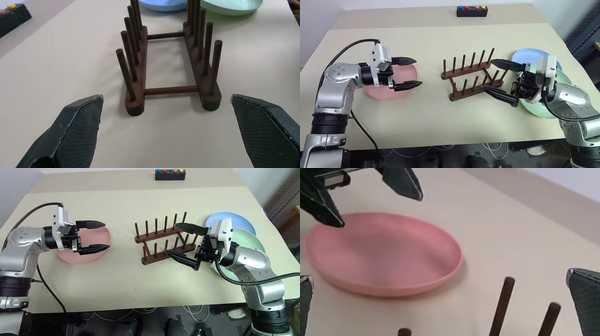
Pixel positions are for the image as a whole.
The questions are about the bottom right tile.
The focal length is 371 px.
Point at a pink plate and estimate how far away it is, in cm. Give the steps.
Pixel: (387, 257)
Endpoints: (307, 255), (463, 255)
Size in the image = 463 - 307 = 156 px
Physical size ≈ 18.0 cm
Distance = focal length · physical size / size in the image = 371 · 18.0 / 156 = 42.8 cm
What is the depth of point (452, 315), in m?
0.364
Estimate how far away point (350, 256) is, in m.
0.440
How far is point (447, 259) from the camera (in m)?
0.445
